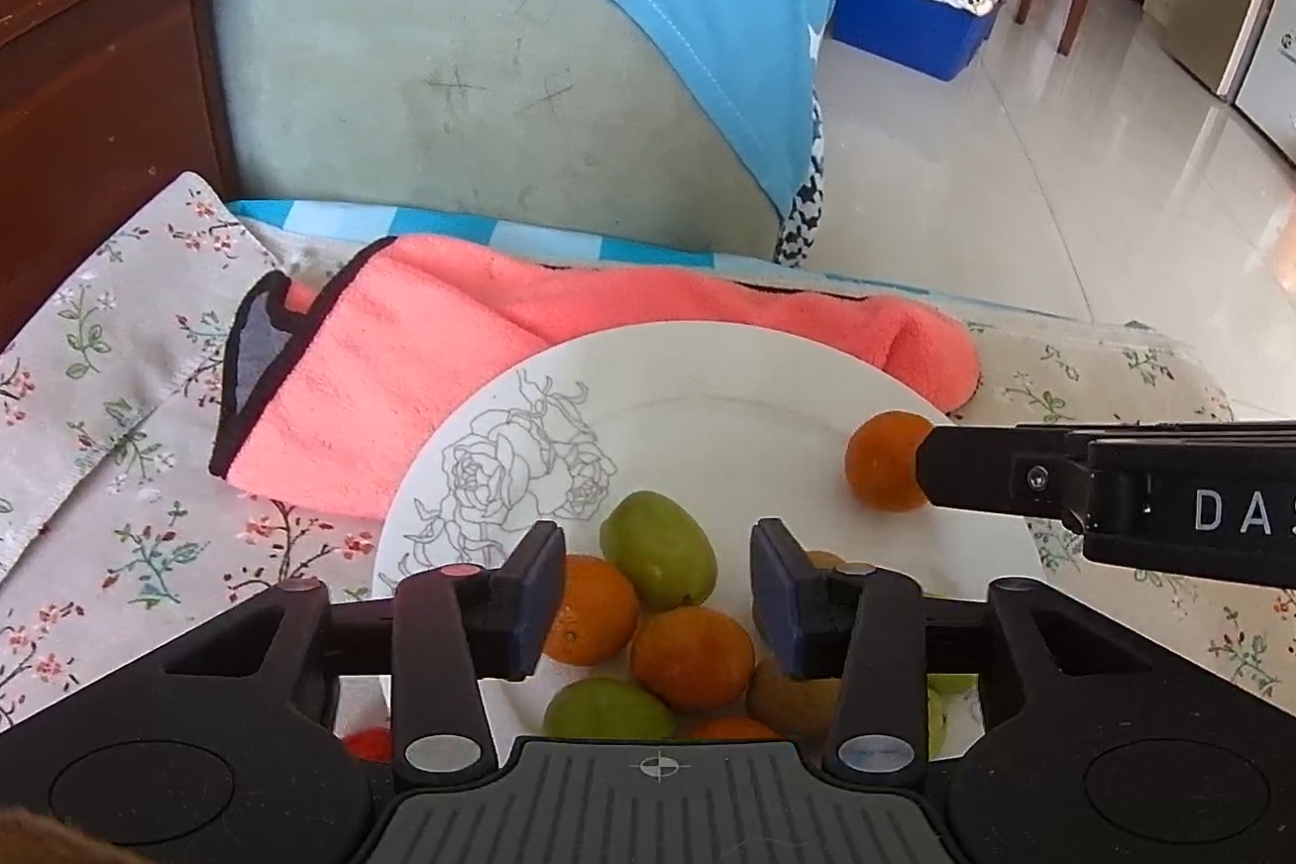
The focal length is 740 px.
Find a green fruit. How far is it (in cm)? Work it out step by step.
Pixel: (659, 550)
Opposite edges: (628, 578), (698, 523)
Size in pixels = sqrt((698 - 628)^2 + (578 - 523)^2) = 89 px
True size: about 2.5 cm
Distance from the camera = focal length * true size / size in pixels = 740 * 2.5 / 89 = 20.8 cm
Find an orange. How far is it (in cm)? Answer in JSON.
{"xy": [692, 659], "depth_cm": 17.1}
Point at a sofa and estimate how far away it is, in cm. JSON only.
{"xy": [464, 92], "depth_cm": 33.2}
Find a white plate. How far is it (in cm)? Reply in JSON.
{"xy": [662, 409], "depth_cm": 25.3}
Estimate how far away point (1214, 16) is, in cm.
217.4
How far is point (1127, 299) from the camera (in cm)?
100.4
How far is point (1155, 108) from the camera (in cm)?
185.5
